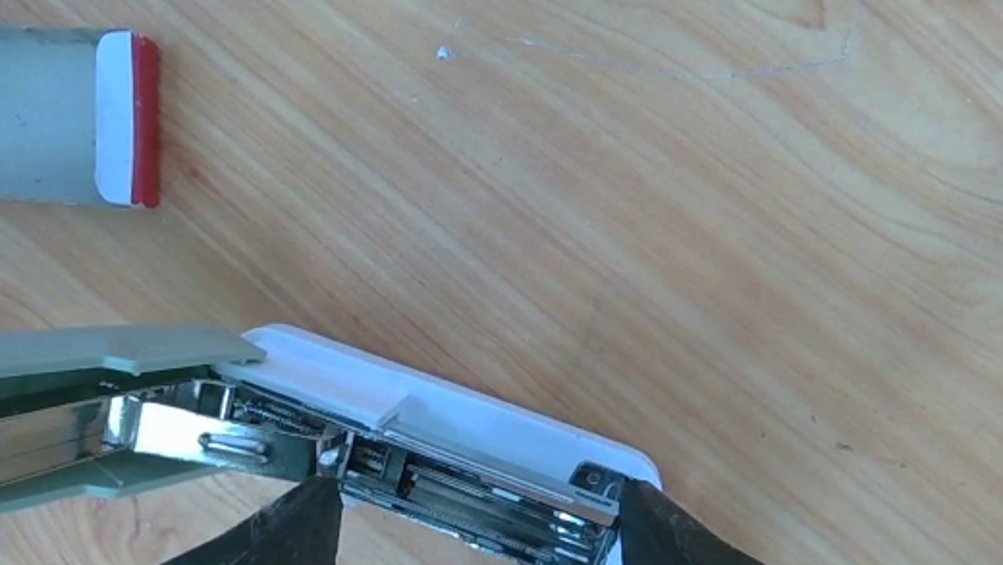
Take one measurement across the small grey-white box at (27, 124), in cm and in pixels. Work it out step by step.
Physical size ≈ 4.0 cm
Opposite edges: (24, 200), (33, 29)
Apparent size = √((33 − 24)² + (200 − 29)²) = 171 px
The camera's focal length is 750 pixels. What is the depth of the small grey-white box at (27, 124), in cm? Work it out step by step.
Distance = focal length × physical size / apparent size = 750 × 4.0 / 171 = 17.5 cm
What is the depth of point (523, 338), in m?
0.18
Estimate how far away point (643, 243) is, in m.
0.17
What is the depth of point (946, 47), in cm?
15.3
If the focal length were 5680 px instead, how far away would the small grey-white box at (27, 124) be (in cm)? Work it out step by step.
Distance = focal length × physical size / apparent size = 5680 × 4.0 / 171 = 132.9 cm
